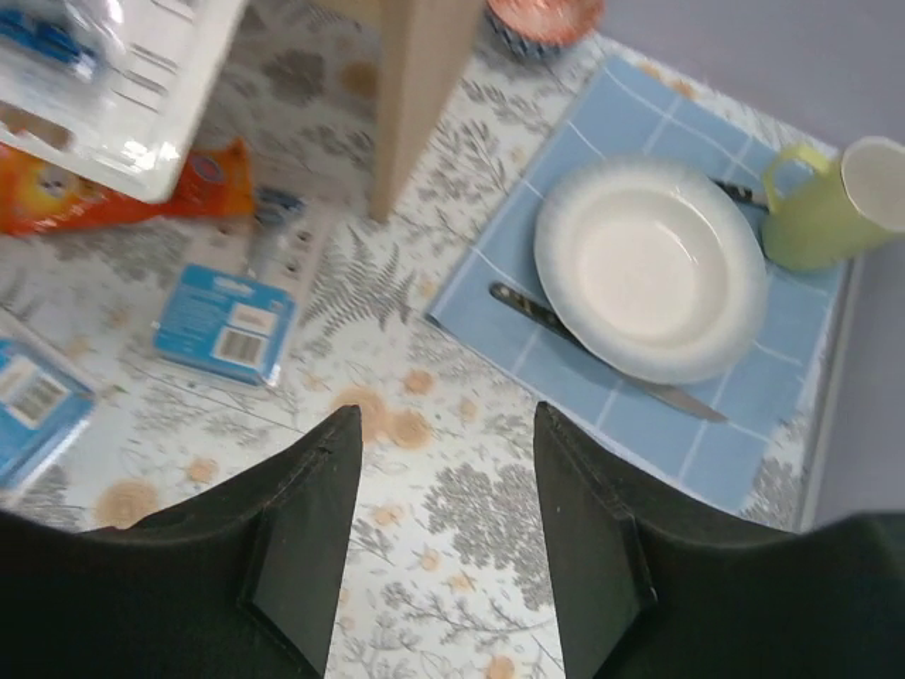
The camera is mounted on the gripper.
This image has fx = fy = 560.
how much further does the gripper need to advance to be level with the plate seen at [652, 269]
292 mm
Where does the orange snack packet sit laterally compared with the fingertips?
296 mm left
How far must I translate sideways so my jaws align with the plate seen at [652, 269]?
179 mm right
